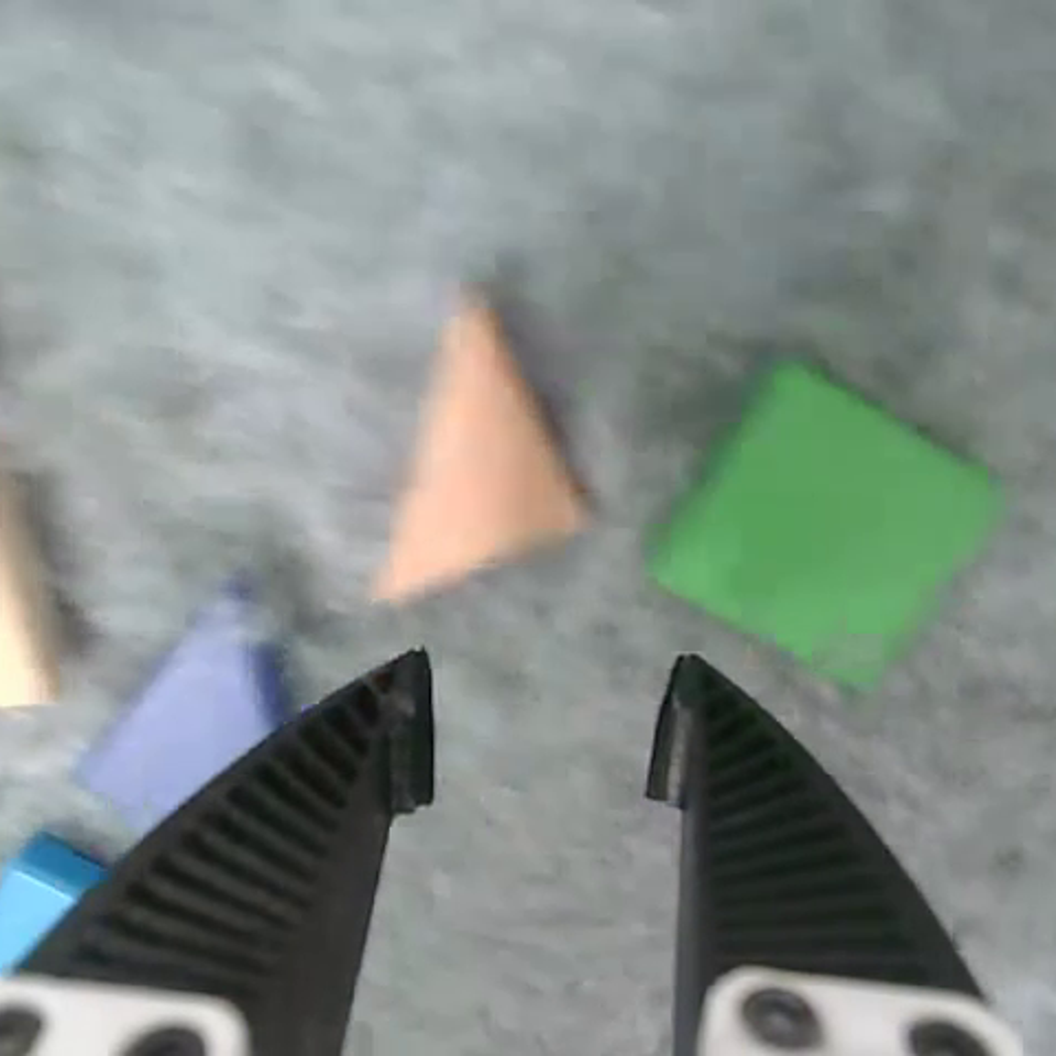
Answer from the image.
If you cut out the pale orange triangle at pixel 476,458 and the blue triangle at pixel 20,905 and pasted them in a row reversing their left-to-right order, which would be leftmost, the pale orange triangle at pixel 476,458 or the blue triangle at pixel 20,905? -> The pale orange triangle
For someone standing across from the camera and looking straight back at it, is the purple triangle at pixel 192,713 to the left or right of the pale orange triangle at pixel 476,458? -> Right
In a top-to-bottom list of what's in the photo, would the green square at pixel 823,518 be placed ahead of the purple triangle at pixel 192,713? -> Yes
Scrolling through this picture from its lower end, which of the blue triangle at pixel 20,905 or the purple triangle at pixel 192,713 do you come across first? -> The blue triangle
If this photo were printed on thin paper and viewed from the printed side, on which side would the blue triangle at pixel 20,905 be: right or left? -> Left
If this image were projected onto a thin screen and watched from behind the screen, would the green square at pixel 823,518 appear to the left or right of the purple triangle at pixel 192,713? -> Left
